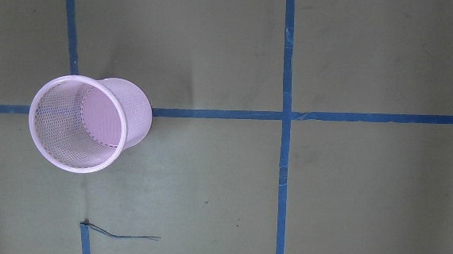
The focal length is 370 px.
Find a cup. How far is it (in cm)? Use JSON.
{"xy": [87, 123], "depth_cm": 43.0}
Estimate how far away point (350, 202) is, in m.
0.457
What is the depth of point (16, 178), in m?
0.447
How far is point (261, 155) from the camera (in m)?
0.444
